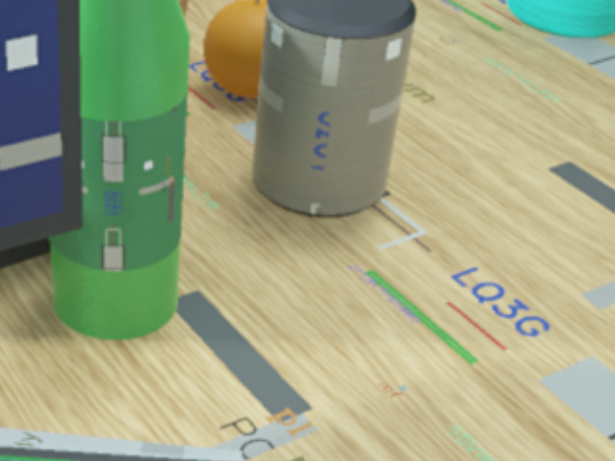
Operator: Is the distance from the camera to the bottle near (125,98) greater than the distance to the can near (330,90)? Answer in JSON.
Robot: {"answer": false}
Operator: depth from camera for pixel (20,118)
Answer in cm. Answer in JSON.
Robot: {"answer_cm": 43.4}
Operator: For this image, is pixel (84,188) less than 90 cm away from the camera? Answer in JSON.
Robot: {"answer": true}
